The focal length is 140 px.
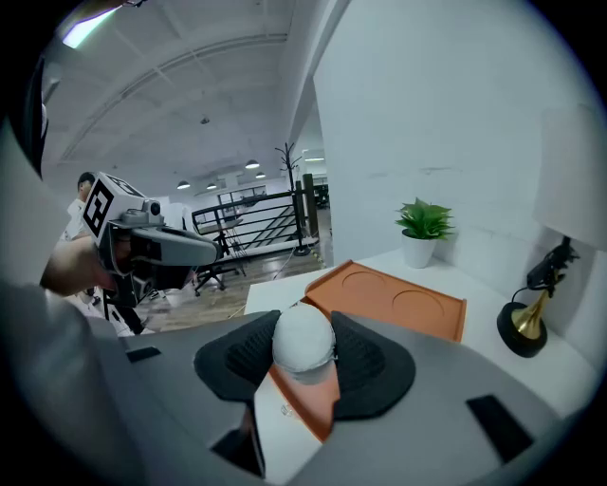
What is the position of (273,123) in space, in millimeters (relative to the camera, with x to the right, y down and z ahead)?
(-910, -3439, 3369)

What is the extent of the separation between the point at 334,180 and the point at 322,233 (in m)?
1.98

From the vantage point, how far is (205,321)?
1.19 metres

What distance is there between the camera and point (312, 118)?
210.0 cm

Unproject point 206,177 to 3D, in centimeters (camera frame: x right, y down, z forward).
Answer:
(-358.7, -235.0, 430.4)

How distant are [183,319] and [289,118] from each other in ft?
11.27

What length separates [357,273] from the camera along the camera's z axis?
0.29 m

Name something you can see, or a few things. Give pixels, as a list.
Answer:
- small clear knob (285,411)

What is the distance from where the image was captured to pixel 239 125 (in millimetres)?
3103

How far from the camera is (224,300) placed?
4.948 ft

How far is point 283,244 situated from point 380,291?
8.707ft

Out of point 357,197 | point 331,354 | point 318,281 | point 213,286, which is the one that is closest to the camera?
point 331,354

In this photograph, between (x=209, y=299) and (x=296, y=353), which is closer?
(x=296, y=353)

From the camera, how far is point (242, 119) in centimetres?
289.8

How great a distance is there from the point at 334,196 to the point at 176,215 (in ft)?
5.13

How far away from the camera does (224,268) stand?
2.20 m

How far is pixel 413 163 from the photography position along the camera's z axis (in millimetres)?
401

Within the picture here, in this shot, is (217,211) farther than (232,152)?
No
